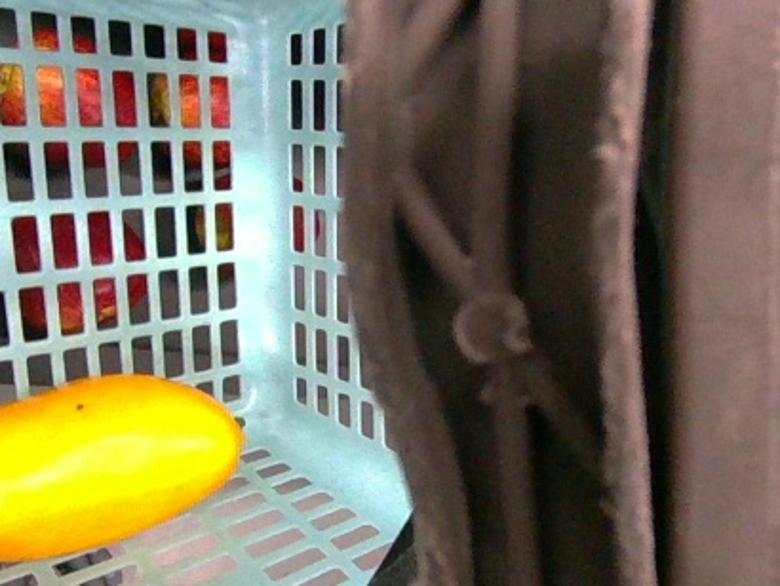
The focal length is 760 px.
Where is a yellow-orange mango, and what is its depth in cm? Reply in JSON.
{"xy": [58, 468], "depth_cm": 25.1}
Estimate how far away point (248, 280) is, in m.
0.338
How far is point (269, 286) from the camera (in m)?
0.343
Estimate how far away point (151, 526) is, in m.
0.276
